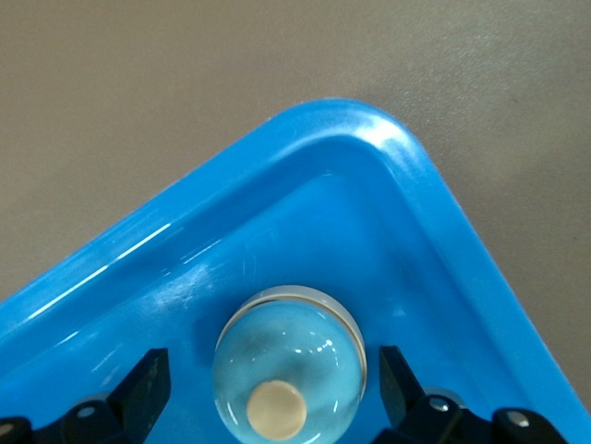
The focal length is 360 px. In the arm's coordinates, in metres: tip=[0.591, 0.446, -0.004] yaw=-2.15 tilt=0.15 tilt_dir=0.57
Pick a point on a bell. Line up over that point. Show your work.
Bell: at (288, 371)
Where the gripper would land: (274, 353)
Error right in the picture ≈ 0.012 m
Error up in the picture ≈ 0.009 m (as if seen from straight overhead; perspective puts the point's pixel below the landing spot)
Picture right, in the arm's axes = (cos(yaw), sin(yaw)) = (cos(-2.15), sin(-2.15)) = (-0.547, -0.837)
Picture up, in the arm's axes = (-sin(yaw), cos(yaw)) = (0.837, -0.547)
Move = error right * picture right + error up * picture up = 0.012 * (-0.547, -0.837) + 0.009 * (0.837, -0.547) = (0.001, -0.015) m
Goal = tip + move = (0.591, 0.446) + (0.001, -0.015) = (0.592, 0.431) m
Distance to move = sqrt(0.001^2 + (-0.015)^2) = 0.015 m
Lined up already (within 0.02 m)? 0.015 < 0.02, so yes
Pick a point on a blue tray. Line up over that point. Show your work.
Blue tray: at (434, 223)
Where the gripper would land: (274, 353)
Error right in the picture ≈ 0.063 m
Error up in the picture ≈ 0.061 m
Picture right, in the arm's axes = (cos(yaw), sin(yaw)) = (cos(-2.15), sin(-2.15)) = (-0.547, -0.837)
Picture up, in the arm's axes = (-sin(yaw), cos(yaw)) = (0.837, -0.547)
Move = error right * picture right + error up * picture up = 0.063 * (-0.547, -0.837) + 0.061 * (0.837, -0.547) = (0.017, -0.086) m
Goal = tip + move = (0.591, 0.446) + (0.017, -0.086) = (0.608, 0.360) m
Distance to move = sqrt(0.017^2 + (-0.086)^2) = 0.088 m
Lined up already (within 0.02 m)? 0.088 >= 0.02, so no
